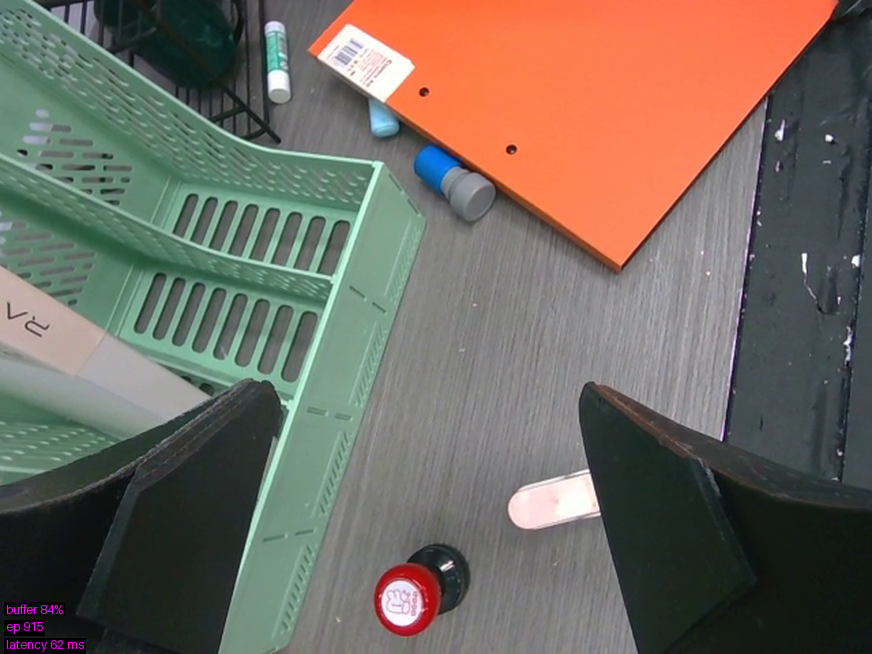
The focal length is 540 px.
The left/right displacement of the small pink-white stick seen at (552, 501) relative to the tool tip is 7.0 cm right.
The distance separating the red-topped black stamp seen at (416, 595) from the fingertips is 17.9 cm.
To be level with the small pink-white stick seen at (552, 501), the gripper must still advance 3.8 cm.
